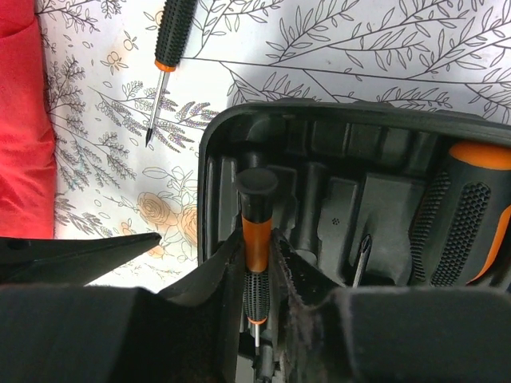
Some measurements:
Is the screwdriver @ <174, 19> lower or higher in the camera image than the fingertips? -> Higher
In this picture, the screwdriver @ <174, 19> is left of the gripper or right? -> Left
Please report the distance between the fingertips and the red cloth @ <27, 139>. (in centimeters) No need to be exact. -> Approximately 18 centimeters
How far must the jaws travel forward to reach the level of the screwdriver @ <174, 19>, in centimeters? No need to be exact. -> Approximately 7 centimeters
